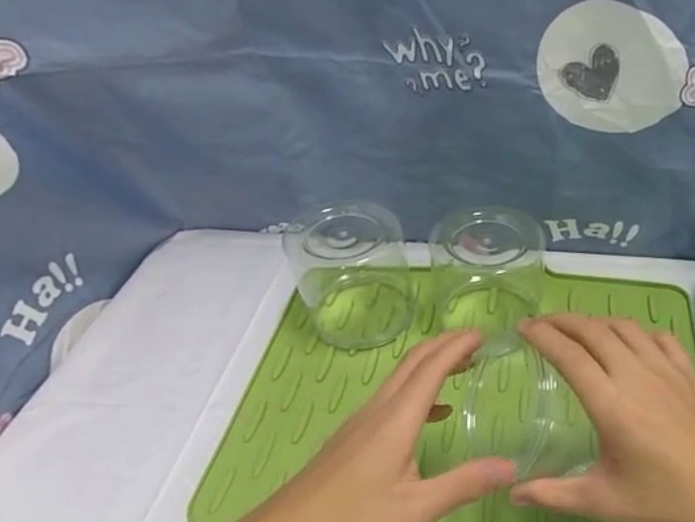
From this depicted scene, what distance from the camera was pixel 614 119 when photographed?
1.664 feet

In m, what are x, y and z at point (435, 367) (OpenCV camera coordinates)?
(0.046, 0.064, 0.343)

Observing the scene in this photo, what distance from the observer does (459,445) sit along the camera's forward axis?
502 mm

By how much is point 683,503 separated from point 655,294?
367 millimetres

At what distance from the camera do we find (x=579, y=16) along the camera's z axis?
45.5 cm

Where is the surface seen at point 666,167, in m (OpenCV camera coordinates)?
(0.284, -0.097, 0.527)

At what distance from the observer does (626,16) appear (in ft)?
1.436

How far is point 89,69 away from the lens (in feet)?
1.979

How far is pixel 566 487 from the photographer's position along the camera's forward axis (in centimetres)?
30.8

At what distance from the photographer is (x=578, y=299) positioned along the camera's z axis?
60.7 centimetres

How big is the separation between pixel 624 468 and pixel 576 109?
1.151 feet

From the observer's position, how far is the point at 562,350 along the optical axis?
30.8 cm

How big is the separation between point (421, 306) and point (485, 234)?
12.8 centimetres

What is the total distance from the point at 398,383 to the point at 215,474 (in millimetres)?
253

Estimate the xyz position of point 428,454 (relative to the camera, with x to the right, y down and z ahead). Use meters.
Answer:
(0.062, 0.171, 0.507)

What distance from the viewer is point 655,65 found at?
0.454 m
